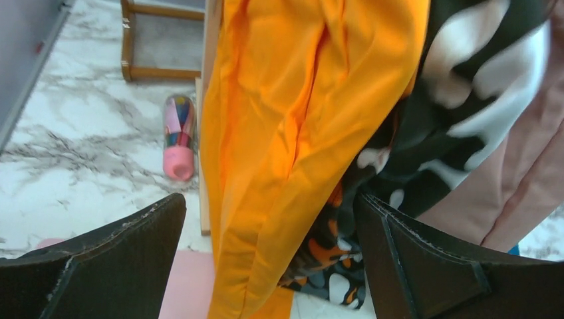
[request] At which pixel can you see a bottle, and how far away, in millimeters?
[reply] (x=179, y=137), 413mm
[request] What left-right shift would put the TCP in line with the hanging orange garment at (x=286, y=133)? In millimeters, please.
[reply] 8 right
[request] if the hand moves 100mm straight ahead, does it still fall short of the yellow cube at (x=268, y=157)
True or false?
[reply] Can't see any yellow cube.
